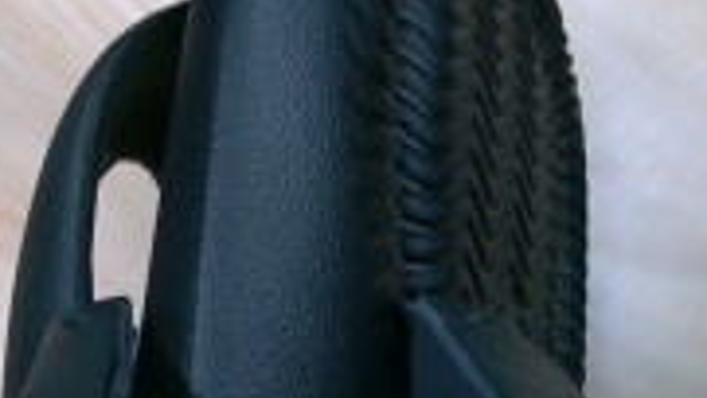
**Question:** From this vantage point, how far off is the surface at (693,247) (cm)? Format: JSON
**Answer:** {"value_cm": 20.5}

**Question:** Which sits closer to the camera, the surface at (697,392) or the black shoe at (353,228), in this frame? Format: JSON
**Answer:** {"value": "black shoe at (353,228)"}

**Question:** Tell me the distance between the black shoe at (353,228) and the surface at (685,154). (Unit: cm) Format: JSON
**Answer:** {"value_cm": 14.7}

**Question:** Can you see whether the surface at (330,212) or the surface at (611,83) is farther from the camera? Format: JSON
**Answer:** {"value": "surface at (611,83)"}

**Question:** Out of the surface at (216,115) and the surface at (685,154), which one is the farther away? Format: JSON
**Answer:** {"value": "surface at (685,154)"}

